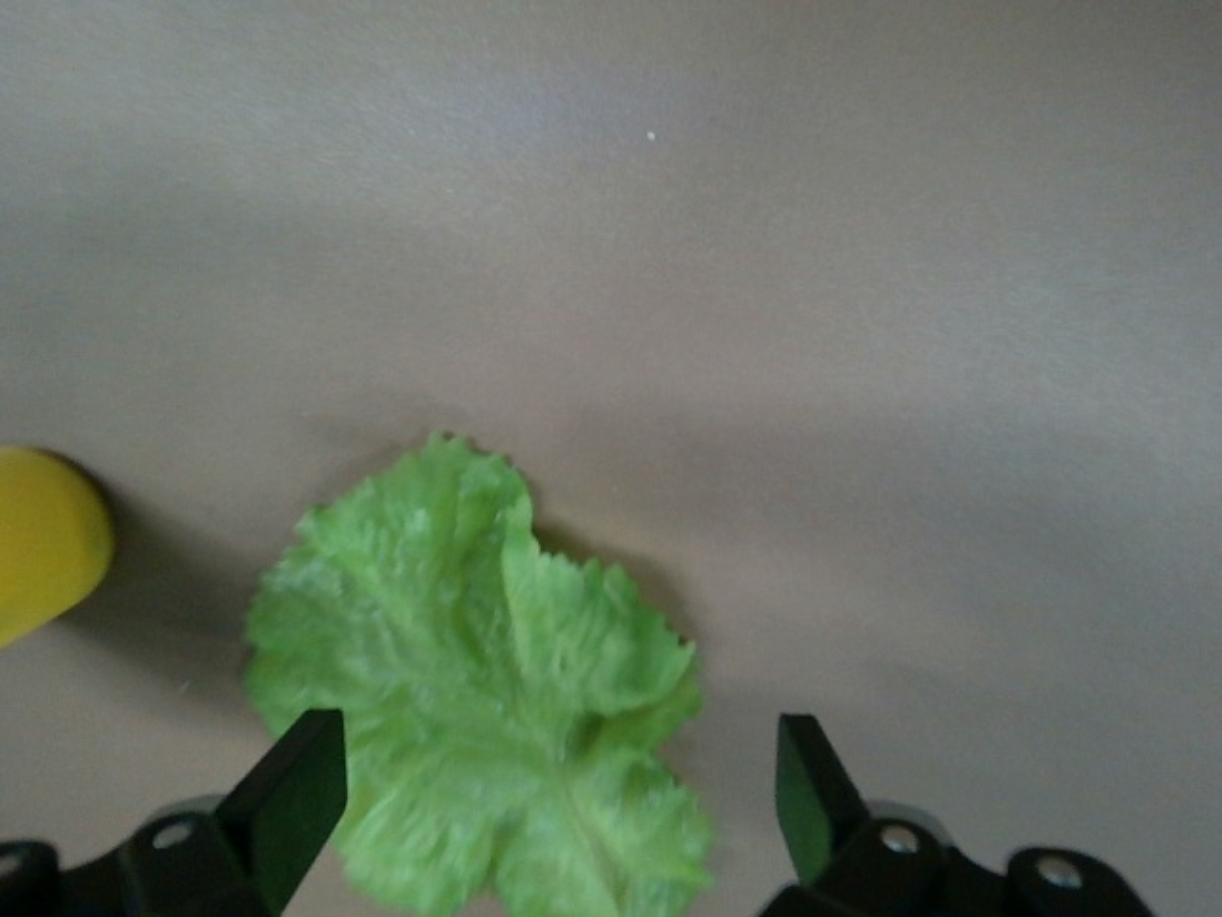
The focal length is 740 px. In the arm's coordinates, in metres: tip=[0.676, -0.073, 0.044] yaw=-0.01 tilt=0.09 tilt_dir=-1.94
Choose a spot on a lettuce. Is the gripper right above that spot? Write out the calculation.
Lettuce: at (506, 682)
Where the gripper would land: (575, 678)
Error right in the picture ≈ -0.018 m
Error up in the picture ≈ -0.003 m
Picture right, in the arm's axes = (cos(yaw), sin(yaw)) = (cos(-0.01), sin(-0.01)) = (1.000, -0.010)
Picture up, in the arm's axes = (-sin(yaw), cos(yaw)) = (0.010, 1.000)
Move = error right · picture right + error up · picture up = -0.018 · (1.000, -0.010) + (-0.003) · (0.010, 1.000) = (-0.018, -0.003) m
Goal = tip + move = (0.676, -0.073) + (-0.018, -0.003) = (0.658, -0.076) m
Length of the move = √((-0.018)² + (-0.003)²) = 0.018 m
Lined up (within 0.02 m)? 0.018 < 0.02, so yes
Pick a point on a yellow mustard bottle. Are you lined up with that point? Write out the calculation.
Yellow mustard bottle: at (58, 535)
Where the gripper would land: (575, 678)
Error right in the picture ≈ -0.128 m
Error up in the picture ≈ 0.038 m
Picture right, in the arm's axes = (cos(yaw), sin(yaw)) = (cos(-0.01), sin(-0.01)) = (1.000, -0.010)
Picture up, in the arm's axes = (-sin(yaw), cos(yaw)) = (0.010, 1.000)
Move = error right · picture right + error up · picture up = -0.128 · (1.000, -0.010) + 0.038 · (0.010, 1.000) = (-0.128, 0.039) m
Goal = tip + move = (0.676, -0.073) + (-0.128, 0.039) = (0.548, -0.034) m
Length of the move = √((-0.128)² + 0.039²) = 0.134 m
Lined up (within 0.02 m)? 0.134 ≥ 0.02, so no
